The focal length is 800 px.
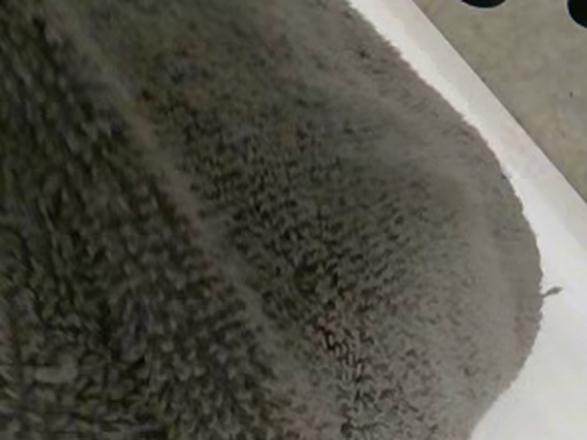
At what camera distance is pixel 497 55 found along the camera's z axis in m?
0.781

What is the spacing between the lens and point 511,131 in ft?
2.276

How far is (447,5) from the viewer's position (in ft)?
2.689

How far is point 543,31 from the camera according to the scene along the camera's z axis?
756 millimetres

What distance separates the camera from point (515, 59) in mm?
769

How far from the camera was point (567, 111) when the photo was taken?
28.85 inches

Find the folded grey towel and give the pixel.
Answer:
(206, 298)

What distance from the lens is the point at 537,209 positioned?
0.523 m

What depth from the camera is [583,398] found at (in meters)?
0.321
